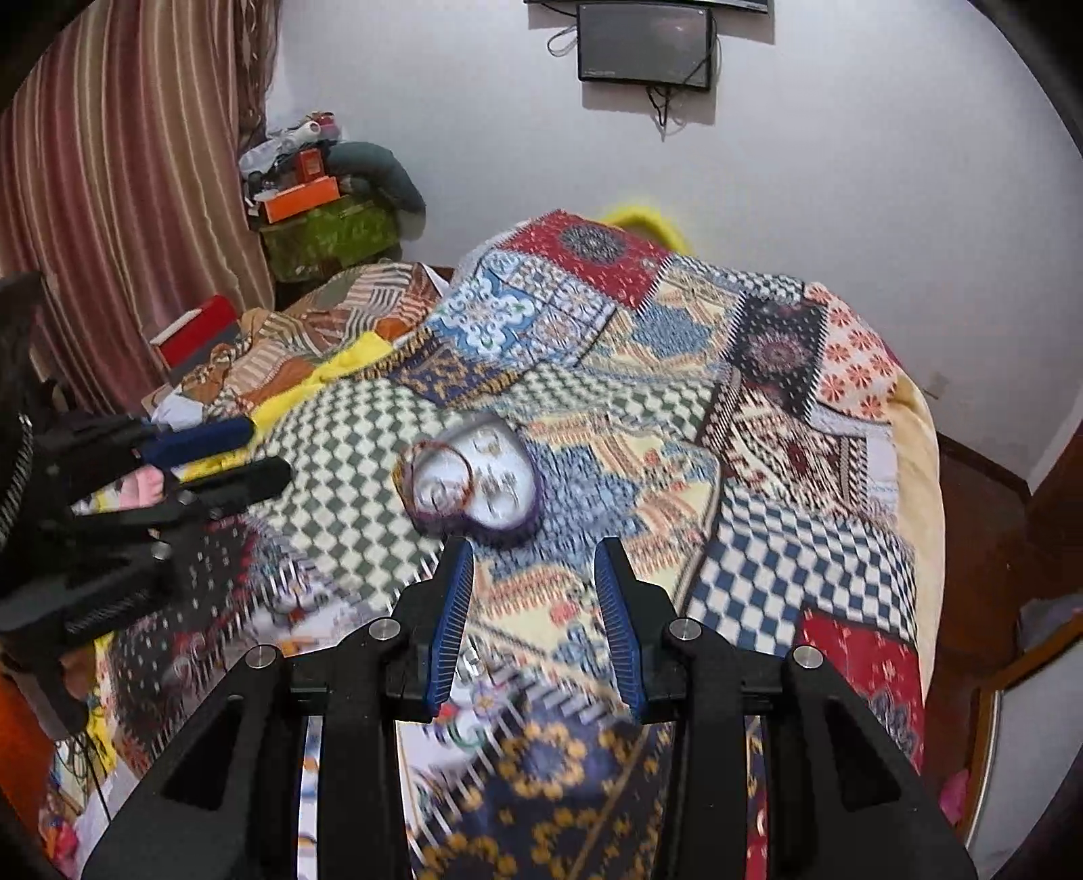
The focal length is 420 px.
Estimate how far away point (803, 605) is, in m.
0.233
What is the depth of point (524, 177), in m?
1.273
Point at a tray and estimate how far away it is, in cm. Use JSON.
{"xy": [516, 533], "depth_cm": 28.8}
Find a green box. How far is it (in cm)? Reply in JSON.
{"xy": [325, 237], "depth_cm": 129.4}
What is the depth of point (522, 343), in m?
0.527
